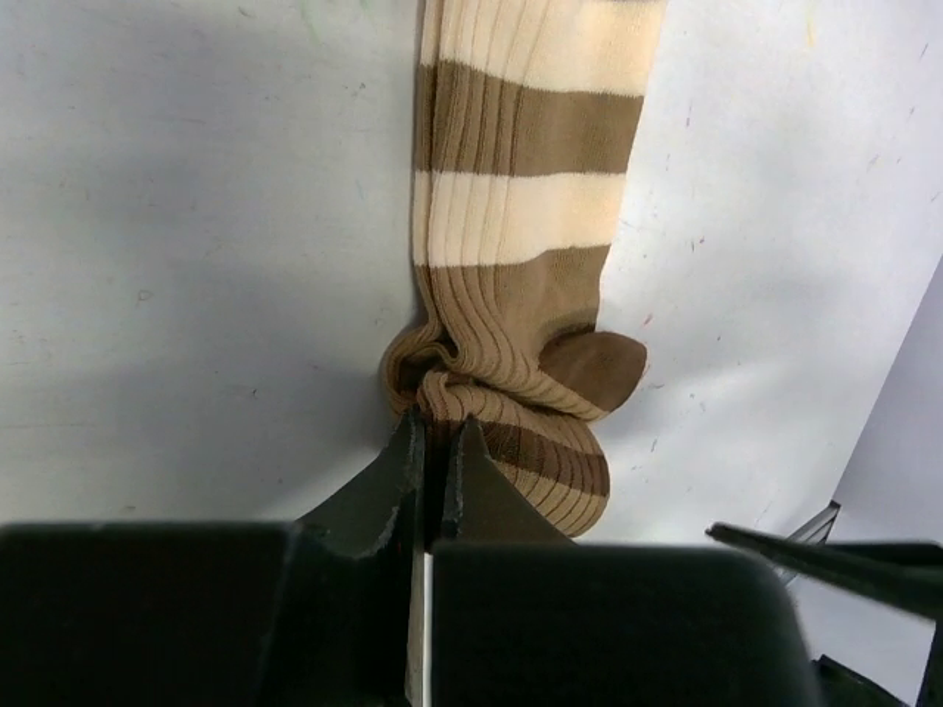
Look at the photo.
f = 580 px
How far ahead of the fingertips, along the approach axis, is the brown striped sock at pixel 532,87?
6.3 cm from the fingertips.
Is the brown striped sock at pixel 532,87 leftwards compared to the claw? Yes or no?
No
